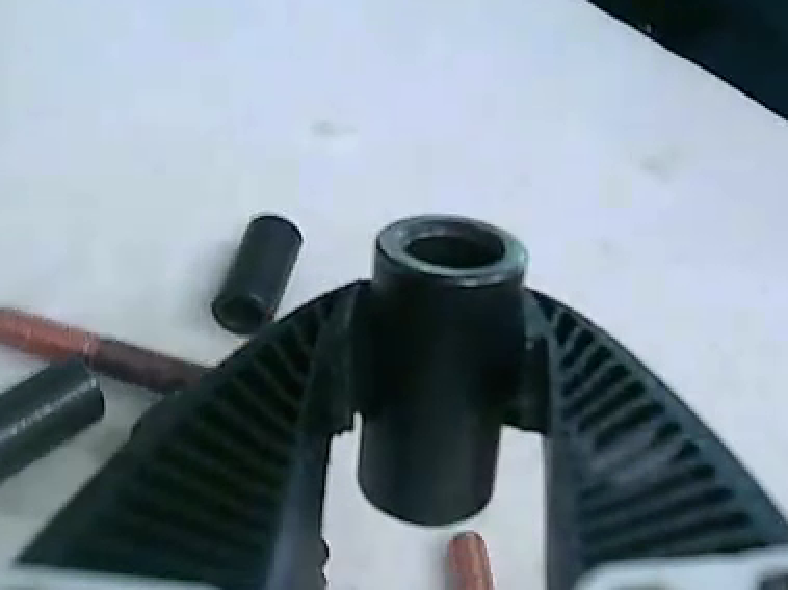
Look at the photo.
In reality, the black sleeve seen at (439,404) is two centimetres wide.
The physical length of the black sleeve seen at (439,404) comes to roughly four centimetres.
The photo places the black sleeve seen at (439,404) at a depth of twelve centimetres.
